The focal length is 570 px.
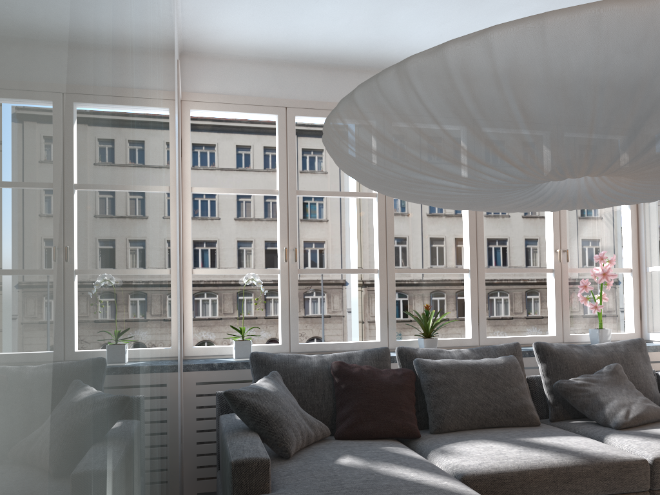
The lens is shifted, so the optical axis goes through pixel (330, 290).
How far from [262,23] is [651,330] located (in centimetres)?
1532

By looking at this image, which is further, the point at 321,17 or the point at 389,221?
the point at 389,221

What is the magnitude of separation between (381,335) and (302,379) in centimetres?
98

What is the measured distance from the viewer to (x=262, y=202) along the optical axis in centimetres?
5938

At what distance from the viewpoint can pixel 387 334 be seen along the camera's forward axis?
3.95 m

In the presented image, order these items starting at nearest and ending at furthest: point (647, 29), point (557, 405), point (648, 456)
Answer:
point (647, 29)
point (648, 456)
point (557, 405)

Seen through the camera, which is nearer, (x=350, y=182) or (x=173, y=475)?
(x=173, y=475)

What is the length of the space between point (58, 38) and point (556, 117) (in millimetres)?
1019

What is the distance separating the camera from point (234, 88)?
3761mm

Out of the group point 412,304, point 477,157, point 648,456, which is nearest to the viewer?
point 477,157

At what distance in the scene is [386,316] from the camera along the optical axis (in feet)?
13.0

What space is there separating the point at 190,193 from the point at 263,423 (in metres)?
1.72

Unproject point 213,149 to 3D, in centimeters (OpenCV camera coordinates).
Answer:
(-1217, -1477, 5963)

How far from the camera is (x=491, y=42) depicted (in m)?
1.05

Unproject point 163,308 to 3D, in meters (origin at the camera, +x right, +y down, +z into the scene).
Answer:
(-0.44, 0.05, 1.49)

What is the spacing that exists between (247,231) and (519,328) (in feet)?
93.6

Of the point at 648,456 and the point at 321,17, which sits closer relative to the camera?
the point at 648,456

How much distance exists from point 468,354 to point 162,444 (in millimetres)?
2406

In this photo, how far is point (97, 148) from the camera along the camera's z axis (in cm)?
49

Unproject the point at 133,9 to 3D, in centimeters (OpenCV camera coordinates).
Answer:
(-28, -40, 81)

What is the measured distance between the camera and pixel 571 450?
269cm

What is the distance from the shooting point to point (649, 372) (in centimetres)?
363

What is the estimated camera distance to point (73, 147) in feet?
1.27
